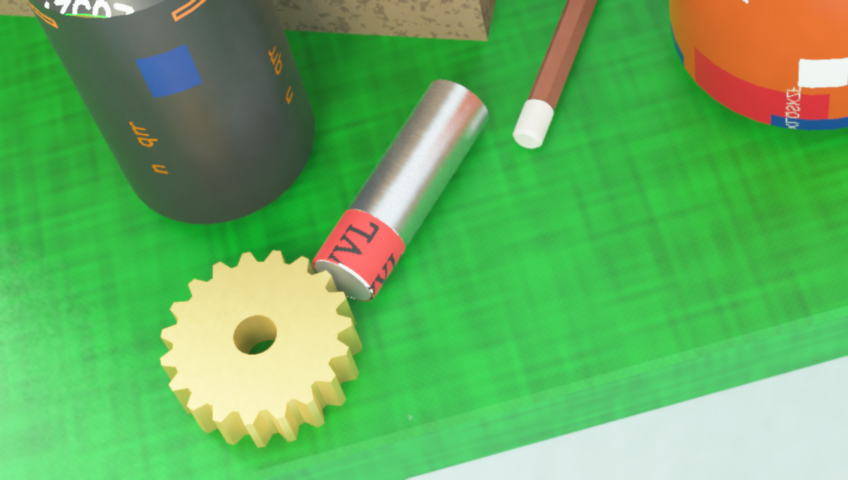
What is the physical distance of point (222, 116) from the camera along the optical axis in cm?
48.0

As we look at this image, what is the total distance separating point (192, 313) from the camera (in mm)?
494

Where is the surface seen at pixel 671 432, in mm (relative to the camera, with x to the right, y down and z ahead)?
(166, 129, 1140)

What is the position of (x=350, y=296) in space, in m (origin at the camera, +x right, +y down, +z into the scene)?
(-0.022, 0.017, 0.505)

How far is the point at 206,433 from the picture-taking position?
491 millimetres

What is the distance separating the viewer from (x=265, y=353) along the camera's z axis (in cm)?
48.3

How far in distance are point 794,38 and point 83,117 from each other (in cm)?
23.2

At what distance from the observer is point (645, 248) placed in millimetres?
500

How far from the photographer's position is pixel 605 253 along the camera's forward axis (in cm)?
50.1

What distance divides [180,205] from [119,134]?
0.04 meters

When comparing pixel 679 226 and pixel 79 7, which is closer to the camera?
pixel 79 7

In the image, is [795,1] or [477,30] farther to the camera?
[477,30]

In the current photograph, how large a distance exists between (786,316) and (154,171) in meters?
0.19

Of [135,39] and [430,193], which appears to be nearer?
[135,39]

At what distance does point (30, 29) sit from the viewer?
582 millimetres

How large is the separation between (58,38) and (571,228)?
15.9 centimetres

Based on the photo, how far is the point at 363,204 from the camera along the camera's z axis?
498mm

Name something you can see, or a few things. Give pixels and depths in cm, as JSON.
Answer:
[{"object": "gear", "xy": [274, 374], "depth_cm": 47.9}]
